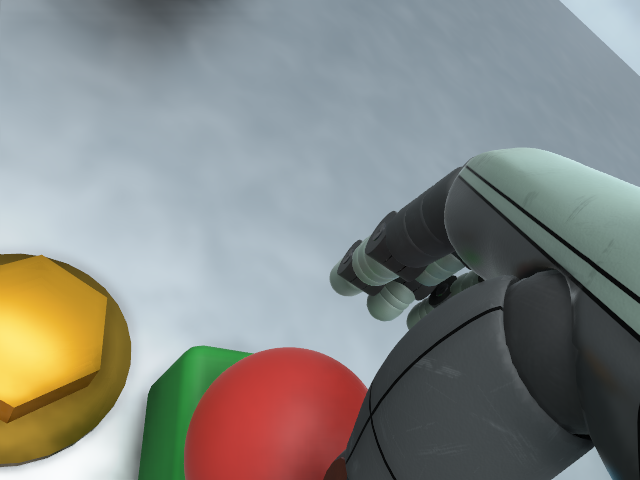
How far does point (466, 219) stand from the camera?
0.419ft

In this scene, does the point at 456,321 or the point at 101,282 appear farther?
the point at 101,282

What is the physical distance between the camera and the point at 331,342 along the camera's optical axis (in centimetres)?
33.1

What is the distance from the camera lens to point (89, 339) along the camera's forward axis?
8.59 inches

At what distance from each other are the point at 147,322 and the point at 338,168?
215 mm

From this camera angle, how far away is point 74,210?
0.283m

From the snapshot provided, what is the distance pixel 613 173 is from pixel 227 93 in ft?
2.143

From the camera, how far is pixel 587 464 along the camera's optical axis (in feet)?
1.332

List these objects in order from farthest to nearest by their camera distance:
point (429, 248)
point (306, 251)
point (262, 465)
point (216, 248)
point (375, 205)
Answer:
point (375, 205) > point (306, 251) > point (216, 248) > point (429, 248) > point (262, 465)

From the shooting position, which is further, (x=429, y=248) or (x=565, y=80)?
(x=565, y=80)

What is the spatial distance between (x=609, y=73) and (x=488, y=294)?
124.7 centimetres

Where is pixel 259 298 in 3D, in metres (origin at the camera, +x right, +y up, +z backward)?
(-0.037, -0.036, -0.319)

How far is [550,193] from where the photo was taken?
0.104 m

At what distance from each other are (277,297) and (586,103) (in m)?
0.815

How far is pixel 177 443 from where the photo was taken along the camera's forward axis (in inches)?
7.71

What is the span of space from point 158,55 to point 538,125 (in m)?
0.549

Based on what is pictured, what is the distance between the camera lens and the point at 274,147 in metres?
0.400

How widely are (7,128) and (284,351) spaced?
0.715ft

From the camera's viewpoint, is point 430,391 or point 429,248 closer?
point 430,391

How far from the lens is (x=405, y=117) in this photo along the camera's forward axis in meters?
0.536

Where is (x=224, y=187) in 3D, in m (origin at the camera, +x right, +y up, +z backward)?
(-0.064, 0.035, -0.350)

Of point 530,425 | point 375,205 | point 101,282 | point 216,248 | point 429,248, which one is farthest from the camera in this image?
point 375,205

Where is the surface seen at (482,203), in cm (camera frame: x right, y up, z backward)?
(3.8, 0.9, -12.4)
